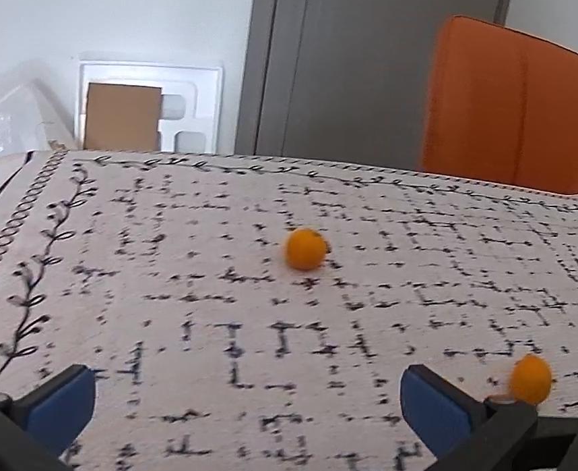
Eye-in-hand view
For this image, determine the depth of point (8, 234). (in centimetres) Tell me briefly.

The depth is 28.0 cm.

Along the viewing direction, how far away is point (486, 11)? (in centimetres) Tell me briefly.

155.4 cm, roughly.

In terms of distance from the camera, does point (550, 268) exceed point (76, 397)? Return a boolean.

true

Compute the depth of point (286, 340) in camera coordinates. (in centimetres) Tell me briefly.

It's roughly 24.4 cm from the lens.

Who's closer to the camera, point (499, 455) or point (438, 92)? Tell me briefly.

Going with point (499, 455).

